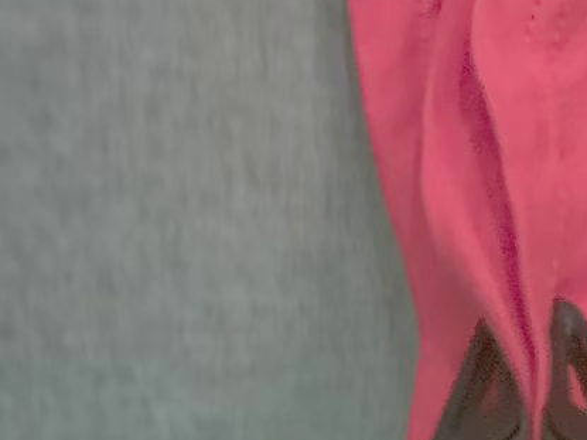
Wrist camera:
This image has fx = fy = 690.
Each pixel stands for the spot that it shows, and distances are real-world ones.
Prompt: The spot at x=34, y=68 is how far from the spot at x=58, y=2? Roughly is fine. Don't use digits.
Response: one centimetre

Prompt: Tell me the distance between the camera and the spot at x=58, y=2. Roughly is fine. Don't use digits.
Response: thirteen centimetres

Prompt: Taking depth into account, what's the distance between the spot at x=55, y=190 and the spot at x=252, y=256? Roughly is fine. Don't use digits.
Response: three centimetres

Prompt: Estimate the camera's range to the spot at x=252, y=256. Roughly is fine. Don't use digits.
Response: thirteen centimetres

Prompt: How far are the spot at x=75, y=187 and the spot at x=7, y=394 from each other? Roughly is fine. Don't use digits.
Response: three centimetres

